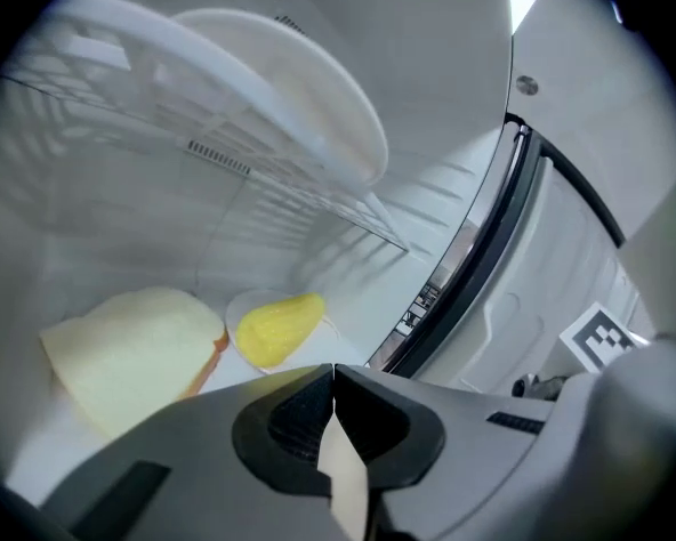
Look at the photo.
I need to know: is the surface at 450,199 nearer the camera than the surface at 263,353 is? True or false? False.
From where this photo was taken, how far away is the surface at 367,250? 23.5 centimetres.
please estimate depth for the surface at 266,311 I'd estimate 14.0 centimetres.
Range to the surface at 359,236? The depth is 24.3 centimetres.
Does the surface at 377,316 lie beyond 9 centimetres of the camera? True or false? True.
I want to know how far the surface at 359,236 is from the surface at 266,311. Somewhere around 16.1 centimetres.
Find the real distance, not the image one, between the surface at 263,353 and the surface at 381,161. Just about 15.1 centimetres.
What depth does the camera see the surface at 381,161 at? Approximately 6.8 centimetres.
